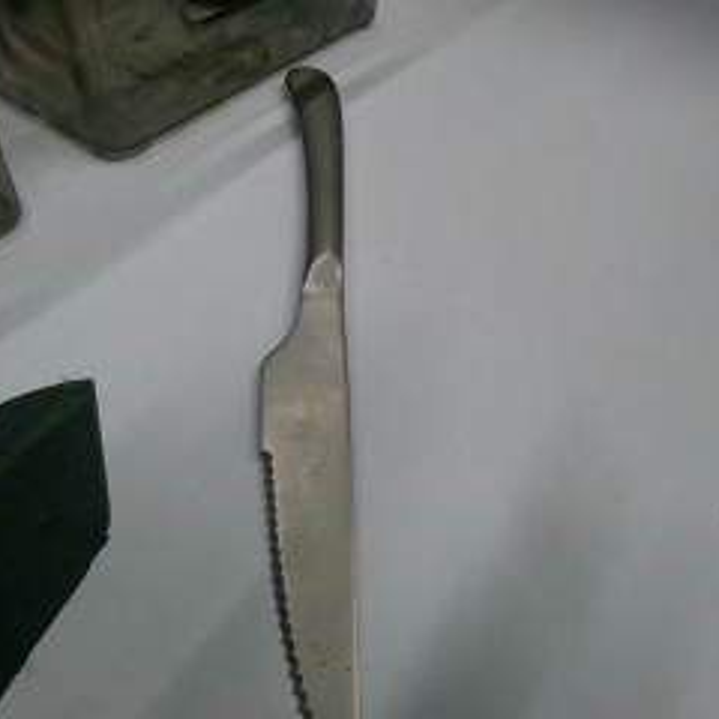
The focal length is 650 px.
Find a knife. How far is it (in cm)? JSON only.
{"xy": [313, 450], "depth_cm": 14.7}
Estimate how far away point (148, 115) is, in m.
0.206
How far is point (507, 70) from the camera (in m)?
0.272
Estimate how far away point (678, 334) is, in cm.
18.4
